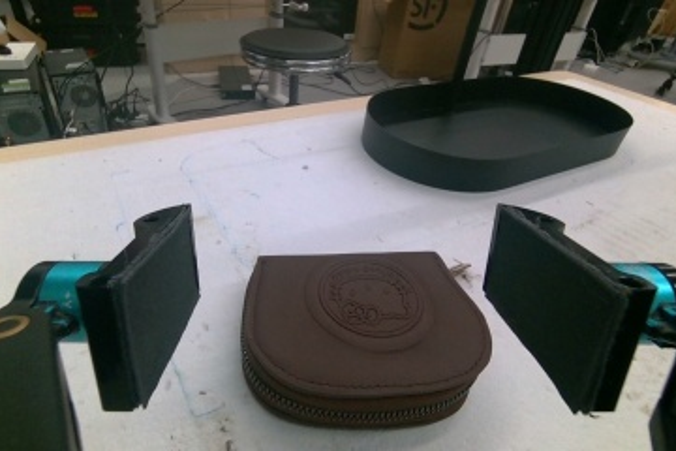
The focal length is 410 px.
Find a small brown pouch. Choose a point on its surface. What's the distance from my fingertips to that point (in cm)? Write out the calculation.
Where the fingertips would meet: at (341, 252), depth ≈ 11.4 cm
Small brown pouch: at (368, 337), depth ≈ 17.2 cm
Forward = object depth − fingertip depth = 17.2 − 11.4 = 5.8 cm
Right of the fingertips ≈ 1.7 cm
Down from the fingertips ≈ 4.0 cm
Total distance = √(forward² + right² + down²) = √(5.8² + 1.7² + 4.0²) = 7.2 cm
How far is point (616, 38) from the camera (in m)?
3.54
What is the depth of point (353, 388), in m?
0.15
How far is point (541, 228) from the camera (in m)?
0.09
